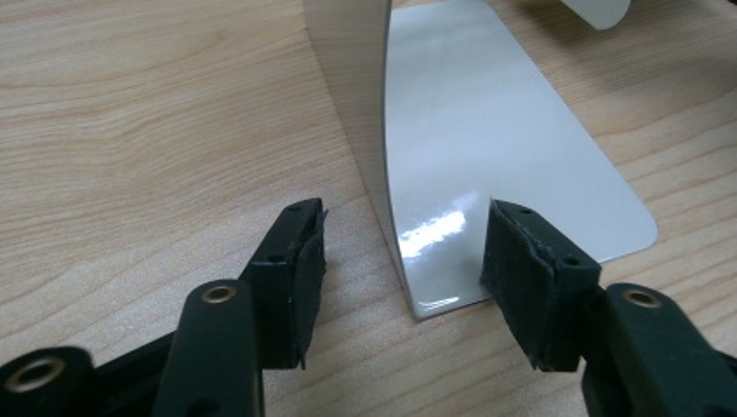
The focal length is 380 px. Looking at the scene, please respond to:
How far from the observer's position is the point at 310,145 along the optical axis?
0.439 feet

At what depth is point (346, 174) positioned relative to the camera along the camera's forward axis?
12.7cm

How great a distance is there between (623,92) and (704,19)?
77 mm

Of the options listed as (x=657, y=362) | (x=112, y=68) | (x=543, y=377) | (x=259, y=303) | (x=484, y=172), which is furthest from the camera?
(x=112, y=68)

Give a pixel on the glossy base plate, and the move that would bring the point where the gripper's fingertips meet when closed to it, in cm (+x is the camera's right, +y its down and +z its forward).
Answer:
[504,131], offset (4.1, -3.6, 2.6)

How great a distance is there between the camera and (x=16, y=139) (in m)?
0.131

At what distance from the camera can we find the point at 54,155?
128 millimetres

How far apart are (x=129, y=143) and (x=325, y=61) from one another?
0.248ft

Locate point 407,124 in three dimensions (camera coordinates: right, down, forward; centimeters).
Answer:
(1.4, -3.1, 14.0)

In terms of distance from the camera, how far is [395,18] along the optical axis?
173mm

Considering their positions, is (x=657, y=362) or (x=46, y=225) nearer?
(x=657, y=362)

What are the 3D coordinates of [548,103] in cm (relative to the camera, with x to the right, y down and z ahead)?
(7.1, -4.2, 14.8)

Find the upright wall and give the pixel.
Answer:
(348, 79)

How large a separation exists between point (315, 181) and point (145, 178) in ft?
0.186

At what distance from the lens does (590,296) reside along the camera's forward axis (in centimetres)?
6.4

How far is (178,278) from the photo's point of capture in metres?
0.107

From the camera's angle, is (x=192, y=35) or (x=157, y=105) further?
(x=192, y=35)

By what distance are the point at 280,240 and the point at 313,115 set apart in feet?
0.253

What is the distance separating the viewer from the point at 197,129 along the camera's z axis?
5.36 inches
